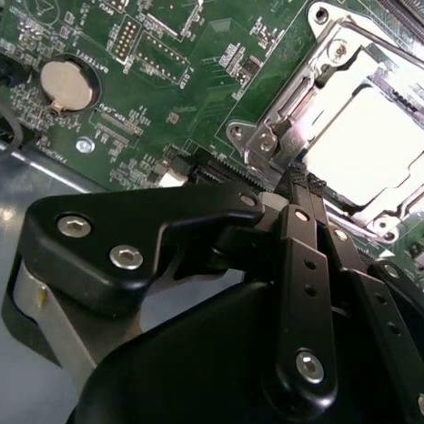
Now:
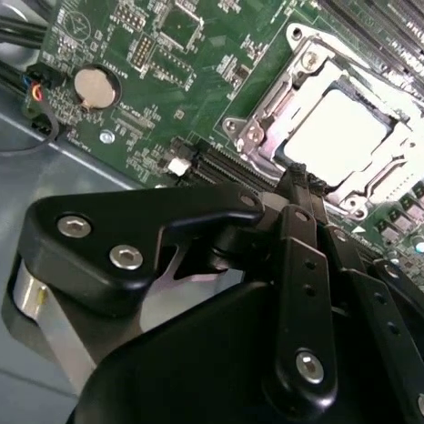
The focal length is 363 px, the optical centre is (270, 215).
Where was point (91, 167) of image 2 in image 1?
[66, 182]
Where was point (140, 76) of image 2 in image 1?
[124, 71]
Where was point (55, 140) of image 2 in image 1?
[19, 149]
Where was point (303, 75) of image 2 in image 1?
[329, 68]
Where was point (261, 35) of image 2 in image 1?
[276, 17]
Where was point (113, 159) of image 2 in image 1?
[93, 172]
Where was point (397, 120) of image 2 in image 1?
out of view
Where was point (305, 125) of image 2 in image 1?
[329, 131]
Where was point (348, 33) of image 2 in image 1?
[388, 15]
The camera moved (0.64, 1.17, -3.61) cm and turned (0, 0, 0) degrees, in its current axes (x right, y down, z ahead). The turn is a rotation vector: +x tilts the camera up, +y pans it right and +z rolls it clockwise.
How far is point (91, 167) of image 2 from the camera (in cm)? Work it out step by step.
Same point in image 1: (66, 182)
Lens distortion: small
Corrected for the turn = (66, 182) rotated by (0, 0, 0) degrees = (66, 182)
Disparity in x = 66 - 91 = -25 px
Pixels from centre = 66 - 270 = -204 px
Depth = (focal length · move right - pixels from centre · move ahead) / disparity = (363 · 0.64 - (-204) · (-3.61)) / (-25) = (232.32 - 736.44) / (-25) = -504.12 / (-25) = 20.2 cm
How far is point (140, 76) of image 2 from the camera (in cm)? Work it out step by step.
Same point in image 1: (124, 71)
Lens distortion: small
Corrected for the turn = (124, 71) rotated by (0, 0, 0) degrees = (124, 71)
Disparity in x = 124 - 140 = -16 px
Pixels from centre = 124 - 270 = -146 px
Depth = (focal length · move right - pixels from centre · move ahead) / disparity = (363 · 0.64 - (-146) · (-3.61)) / (-16) = (232.32 - 527.06) / (-16) = -294.74 / (-16) = 18.4 cm
